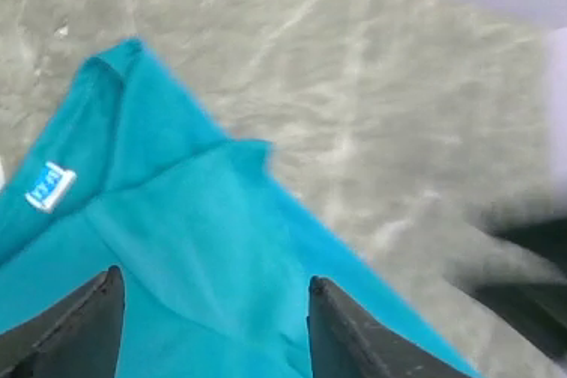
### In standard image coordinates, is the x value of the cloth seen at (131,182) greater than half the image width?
no

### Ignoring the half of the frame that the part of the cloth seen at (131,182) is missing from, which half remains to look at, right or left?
left

